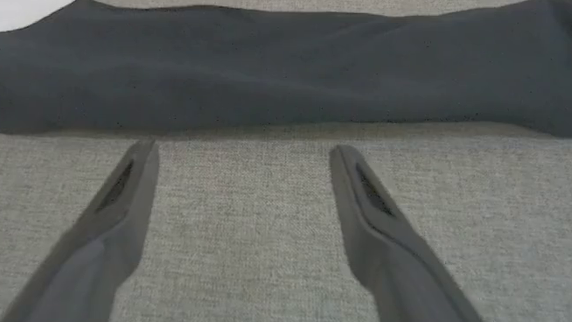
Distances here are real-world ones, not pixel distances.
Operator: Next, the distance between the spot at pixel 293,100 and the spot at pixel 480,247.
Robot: 8.5 cm
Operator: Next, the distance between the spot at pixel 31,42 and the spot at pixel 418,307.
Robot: 20.7 cm
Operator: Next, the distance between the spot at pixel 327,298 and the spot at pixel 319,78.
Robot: 9.2 cm
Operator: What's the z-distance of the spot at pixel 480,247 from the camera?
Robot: 16.3 cm
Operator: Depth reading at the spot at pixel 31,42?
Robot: 19.5 cm
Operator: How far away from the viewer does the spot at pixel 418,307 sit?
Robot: 7.4 cm
